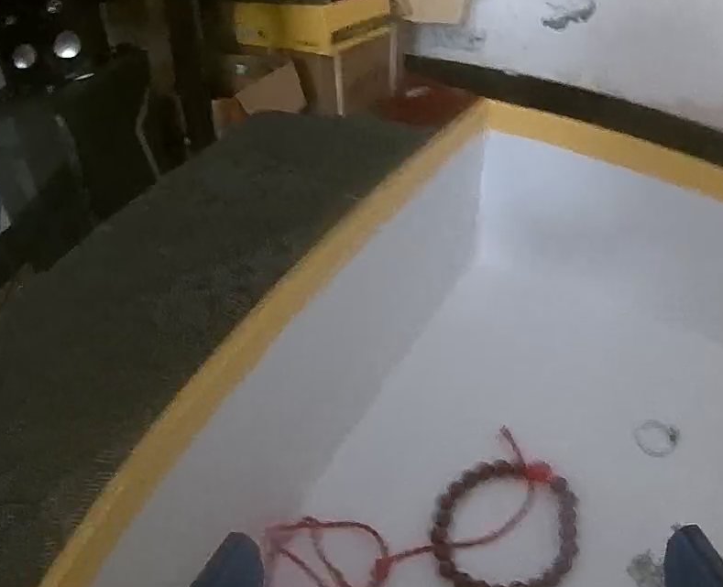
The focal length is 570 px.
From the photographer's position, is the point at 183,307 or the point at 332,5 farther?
the point at 332,5

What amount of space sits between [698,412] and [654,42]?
4.436 feet

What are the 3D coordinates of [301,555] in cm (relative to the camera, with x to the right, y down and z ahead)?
(-2.7, 10.4, 21.0)

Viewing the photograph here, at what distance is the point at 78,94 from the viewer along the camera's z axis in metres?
0.793

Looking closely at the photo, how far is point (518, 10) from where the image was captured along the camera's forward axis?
136.8cm

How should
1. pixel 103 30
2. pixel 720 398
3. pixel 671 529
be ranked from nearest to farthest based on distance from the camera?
pixel 671 529 < pixel 720 398 < pixel 103 30

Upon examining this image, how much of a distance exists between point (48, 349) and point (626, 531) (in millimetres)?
337

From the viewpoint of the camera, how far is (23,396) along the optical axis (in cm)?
28.8

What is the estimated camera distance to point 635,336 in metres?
0.280

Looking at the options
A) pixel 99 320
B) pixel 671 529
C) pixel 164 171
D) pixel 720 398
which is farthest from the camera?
pixel 164 171

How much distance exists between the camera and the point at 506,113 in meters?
0.264

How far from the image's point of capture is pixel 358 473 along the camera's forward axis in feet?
0.776

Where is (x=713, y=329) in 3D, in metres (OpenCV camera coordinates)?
(0.191, 0.014, 0.264)

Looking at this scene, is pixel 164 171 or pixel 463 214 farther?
pixel 164 171

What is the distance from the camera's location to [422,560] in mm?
204

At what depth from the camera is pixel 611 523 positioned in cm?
20.7

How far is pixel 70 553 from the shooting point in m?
0.113

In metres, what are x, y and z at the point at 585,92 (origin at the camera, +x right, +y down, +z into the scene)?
(0.591, -0.582, 1.412)

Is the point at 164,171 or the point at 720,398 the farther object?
the point at 164,171

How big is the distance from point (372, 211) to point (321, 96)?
1.113 m

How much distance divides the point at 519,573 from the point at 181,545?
0.130m

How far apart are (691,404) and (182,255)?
1.051 ft

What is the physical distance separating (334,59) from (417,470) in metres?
1.117
